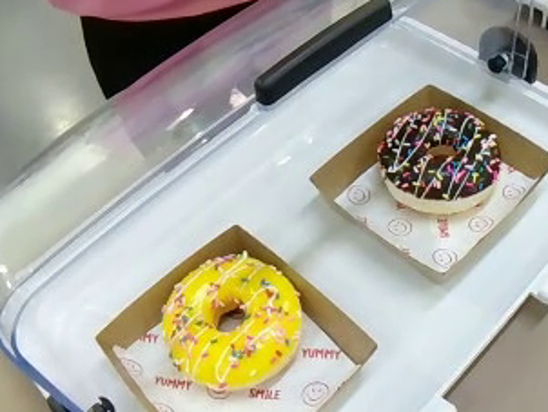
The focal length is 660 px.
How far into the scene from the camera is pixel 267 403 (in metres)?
0.415

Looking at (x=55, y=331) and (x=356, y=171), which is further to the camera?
(x=356, y=171)

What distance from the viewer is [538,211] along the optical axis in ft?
1.555

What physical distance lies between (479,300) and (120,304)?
0.861ft

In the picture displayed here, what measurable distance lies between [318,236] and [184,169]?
0.191 meters

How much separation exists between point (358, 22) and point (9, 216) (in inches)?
8.06

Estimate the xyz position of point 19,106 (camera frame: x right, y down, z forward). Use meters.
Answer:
(-0.868, -0.334, 2.098)

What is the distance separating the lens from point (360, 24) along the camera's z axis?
1.101 ft

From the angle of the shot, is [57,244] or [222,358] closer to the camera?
[57,244]

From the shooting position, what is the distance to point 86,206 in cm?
31.3

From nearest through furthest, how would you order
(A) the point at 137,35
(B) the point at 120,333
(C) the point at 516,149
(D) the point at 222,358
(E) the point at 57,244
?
1. (E) the point at 57,244
2. (D) the point at 222,358
3. (B) the point at 120,333
4. (C) the point at 516,149
5. (A) the point at 137,35

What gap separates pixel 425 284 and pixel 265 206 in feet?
0.462

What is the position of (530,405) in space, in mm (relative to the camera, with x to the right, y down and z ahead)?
(164, 131, 391)

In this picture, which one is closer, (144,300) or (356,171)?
(144,300)

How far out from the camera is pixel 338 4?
362 millimetres

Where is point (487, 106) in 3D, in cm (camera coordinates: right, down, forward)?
(18.3, -8.8, 54.5)

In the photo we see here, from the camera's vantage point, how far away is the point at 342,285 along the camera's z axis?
463 mm

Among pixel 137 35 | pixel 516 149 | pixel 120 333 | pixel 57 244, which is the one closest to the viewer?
pixel 57 244

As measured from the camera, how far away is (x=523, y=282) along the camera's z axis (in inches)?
17.25

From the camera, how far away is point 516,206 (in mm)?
461

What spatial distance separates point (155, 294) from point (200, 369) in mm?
70

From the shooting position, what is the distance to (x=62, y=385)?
43.2 centimetres

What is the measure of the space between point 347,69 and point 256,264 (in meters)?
0.238
